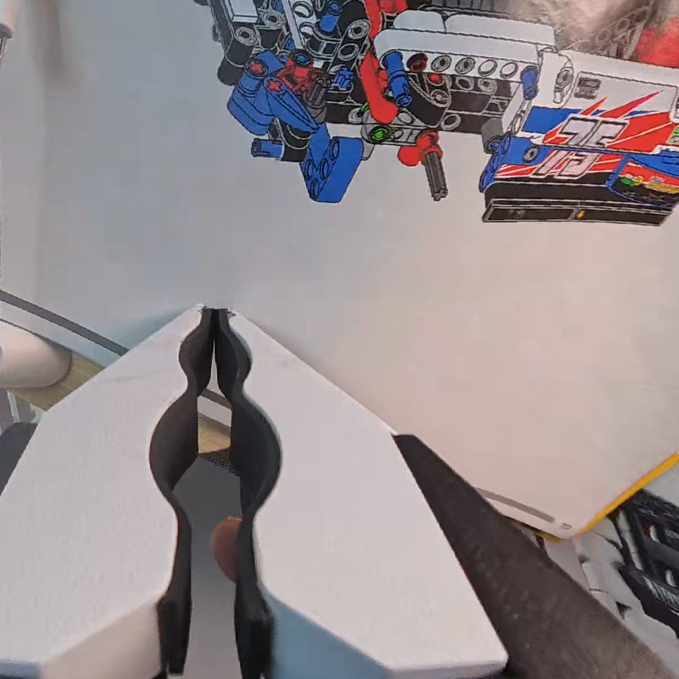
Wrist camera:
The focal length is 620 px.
- The glossy instruction booklet located at (442, 271) is how far from the camera?
[A] 21 cm
[B] 15 cm
[C] 41 cm
[D] 29 cm
- [B]
- I need to know if point (673, 446) is closer than 37 cm to the camera.
[A] No
[B] Yes
- [B]
- In this image, is point (497, 451) over 10 cm away from the camera?
[A] Yes
[B] No
- [A]
- What is the depth value of point (637, 187)?
[A] 15 cm
[B] 22 cm
- [A]
- Estimate the distance from the camera to point (150, 564).
[A] 3 cm
[B] 7 cm
- [B]
- how far apart point (150, 564) and the glossy instruction booklet located at (442, 271)
[A] 16 cm
[B] 10 cm
- [B]
